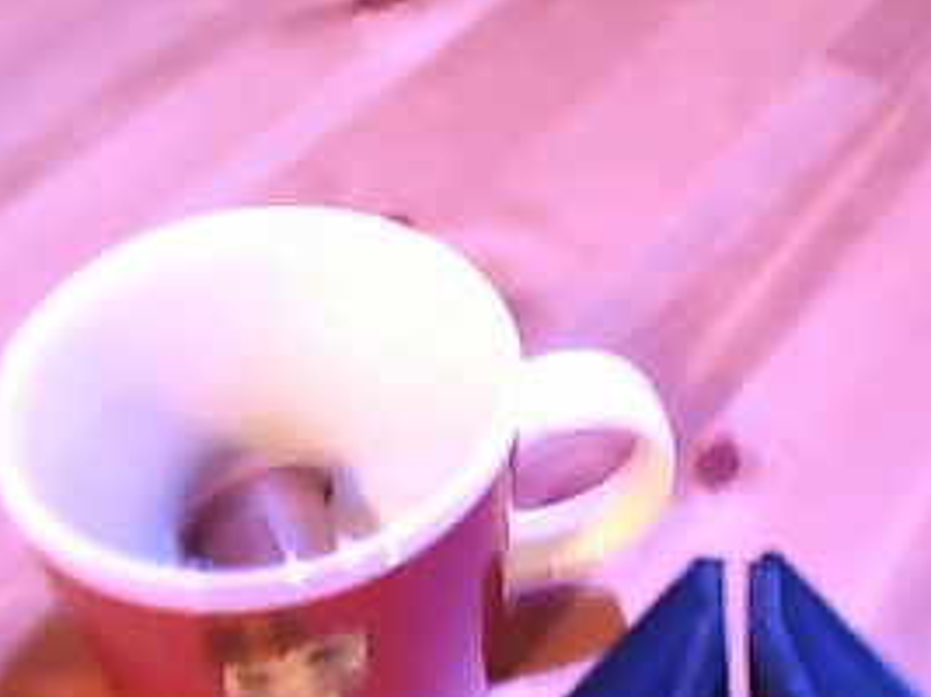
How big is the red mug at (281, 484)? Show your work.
Real span ≈ 8.8 cm
Endpoints: (109, 682), (472, 267)
Span in pixels = √((472 − 109)² + (682 − 267)²) = 551 px
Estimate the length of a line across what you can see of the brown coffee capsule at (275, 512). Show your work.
Real span ≈ 2.7 cm
Endpoints: (186, 512), (332, 512)
Span in pixels = 332 − 186 = 146 px
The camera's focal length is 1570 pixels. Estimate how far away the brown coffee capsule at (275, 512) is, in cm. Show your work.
Distance from the camera = focal length × real span / span in pixels = 1570 × 2.7 / 146 = 29.0 cm
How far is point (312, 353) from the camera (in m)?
0.295
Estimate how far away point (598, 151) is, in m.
0.426
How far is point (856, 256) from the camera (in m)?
0.401
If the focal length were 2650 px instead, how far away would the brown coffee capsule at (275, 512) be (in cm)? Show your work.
Distance from the camera = focal length × real span / span in pixels = 2650 × 2.7 / 146 = 49.0 cm
